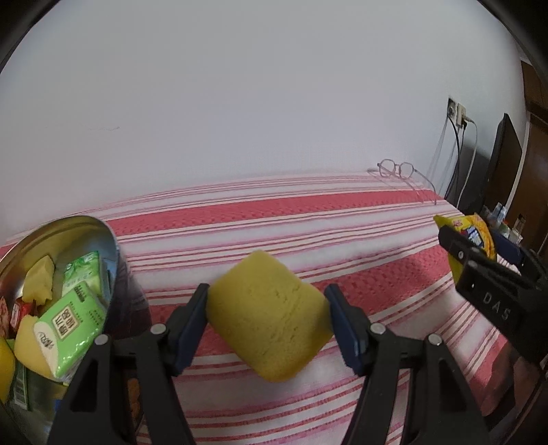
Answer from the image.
From where the picture was taken, the surface at column 180, row 207 is about 12 inches away.
Relative to the camera, the surface at column 253, row 172 sits at a depth of 16 inches.
Looking through the camera, the surface at column 309, row 207 is about 12 inches away.
